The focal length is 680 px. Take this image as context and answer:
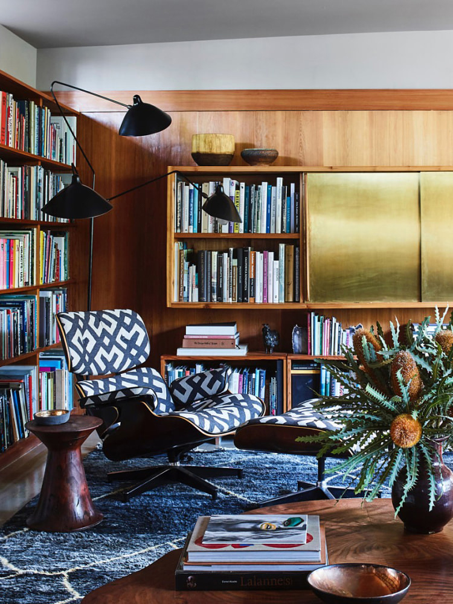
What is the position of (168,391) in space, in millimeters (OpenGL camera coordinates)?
(-323, -503, -3787)

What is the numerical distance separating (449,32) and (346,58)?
674 millimetres

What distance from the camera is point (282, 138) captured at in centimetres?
446

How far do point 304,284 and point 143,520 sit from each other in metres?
1.89

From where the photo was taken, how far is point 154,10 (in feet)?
13.0

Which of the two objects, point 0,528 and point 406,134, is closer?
point 0,528

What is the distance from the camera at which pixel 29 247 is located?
3934mm

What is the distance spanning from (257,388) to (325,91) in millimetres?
1974

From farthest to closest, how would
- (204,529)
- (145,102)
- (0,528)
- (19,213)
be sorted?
1. (145,102)
2. (19,213)
3. (0,528)
4. (204,529)

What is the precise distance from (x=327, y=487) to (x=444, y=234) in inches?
73.7

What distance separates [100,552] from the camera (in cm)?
259

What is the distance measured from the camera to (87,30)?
4.26 metres

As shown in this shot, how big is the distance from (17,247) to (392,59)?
2658 mm

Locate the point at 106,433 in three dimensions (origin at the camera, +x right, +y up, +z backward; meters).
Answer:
(-0.56, -0.62, -3.17)

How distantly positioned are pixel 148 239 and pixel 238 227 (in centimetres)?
67

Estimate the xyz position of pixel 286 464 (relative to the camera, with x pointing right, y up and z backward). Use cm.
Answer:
(34, -90, -377)

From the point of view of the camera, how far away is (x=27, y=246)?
153 inches

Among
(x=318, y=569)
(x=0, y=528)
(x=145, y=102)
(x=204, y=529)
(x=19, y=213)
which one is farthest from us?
(x=145, y=102)

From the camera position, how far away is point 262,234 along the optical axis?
4.27 meters

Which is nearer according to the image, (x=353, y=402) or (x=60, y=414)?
(x=353, y=402)

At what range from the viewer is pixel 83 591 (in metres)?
2.27

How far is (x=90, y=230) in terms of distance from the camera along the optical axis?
449 cm

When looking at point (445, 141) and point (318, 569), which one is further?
point (445, 141)
